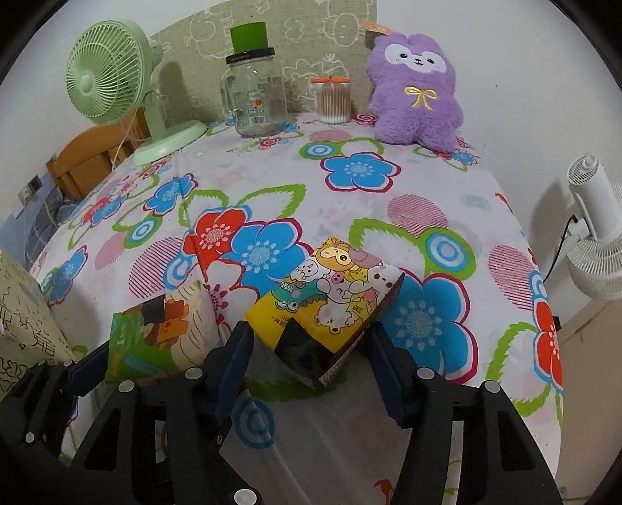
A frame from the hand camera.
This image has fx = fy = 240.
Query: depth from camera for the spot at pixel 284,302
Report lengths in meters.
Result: Its depth is about 0.112 meters.
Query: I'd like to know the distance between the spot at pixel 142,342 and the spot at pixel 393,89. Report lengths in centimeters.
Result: Close to 36.0 centimeters.
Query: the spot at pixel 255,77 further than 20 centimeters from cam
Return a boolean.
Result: true
